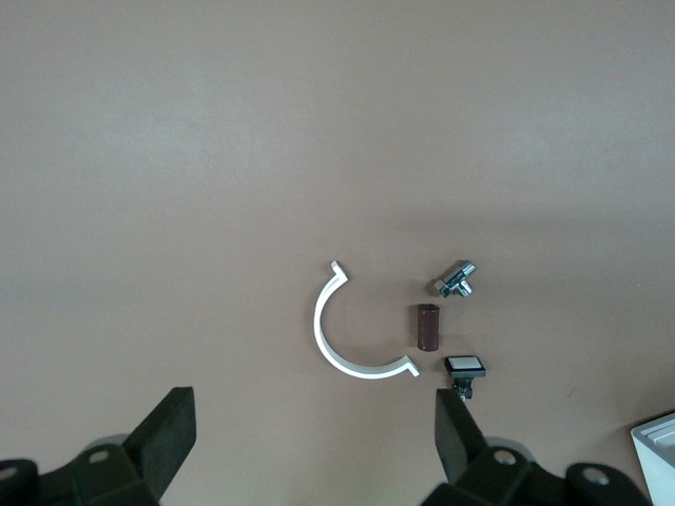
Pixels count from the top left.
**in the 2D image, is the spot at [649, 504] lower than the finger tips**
Yes.

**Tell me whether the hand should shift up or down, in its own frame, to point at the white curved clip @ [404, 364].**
Move the gripper down.

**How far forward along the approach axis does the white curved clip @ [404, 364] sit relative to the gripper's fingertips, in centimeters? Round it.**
Approx. 40 cm.

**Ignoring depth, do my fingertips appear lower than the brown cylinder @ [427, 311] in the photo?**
Yes.

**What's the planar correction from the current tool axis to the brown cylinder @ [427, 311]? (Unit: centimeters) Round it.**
The gripper should go 13 cm right and 5 cm down.

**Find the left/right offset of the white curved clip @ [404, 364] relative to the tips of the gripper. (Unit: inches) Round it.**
4 in right, more or less.

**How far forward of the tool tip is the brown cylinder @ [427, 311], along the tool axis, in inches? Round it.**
I'd say 15 in.

